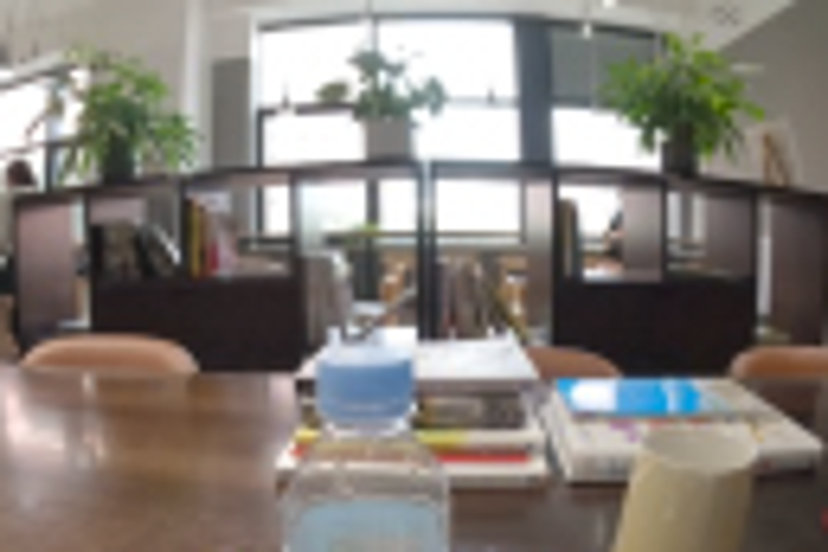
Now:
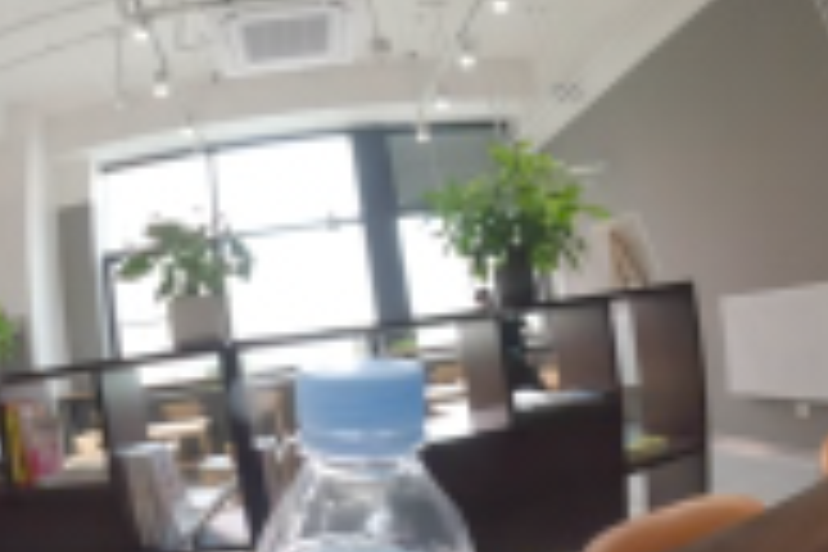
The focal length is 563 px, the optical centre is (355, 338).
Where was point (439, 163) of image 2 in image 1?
[599, 61]
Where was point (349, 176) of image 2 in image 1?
[509, 62]
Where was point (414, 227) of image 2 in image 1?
[569, 117]
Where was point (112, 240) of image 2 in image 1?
[267, 95]
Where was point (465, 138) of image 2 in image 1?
[625, 42]
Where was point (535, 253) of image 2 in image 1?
[698, 138]
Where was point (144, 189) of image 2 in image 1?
[303, 50]
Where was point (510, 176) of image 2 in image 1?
[682, 62]
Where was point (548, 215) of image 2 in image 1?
[713, 103]
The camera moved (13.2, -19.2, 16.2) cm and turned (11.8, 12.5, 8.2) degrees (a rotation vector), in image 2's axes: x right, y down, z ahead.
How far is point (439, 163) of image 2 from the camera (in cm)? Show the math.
Same point in image 1: (599, 61)
Lens distortion: too large to triangulate
Depth ≈ 622.1 cm
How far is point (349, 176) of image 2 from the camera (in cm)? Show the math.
Same point in image 1: (509, 62)
Lens distortion: too large to triangulate
Depth ≈ 615.8 cm
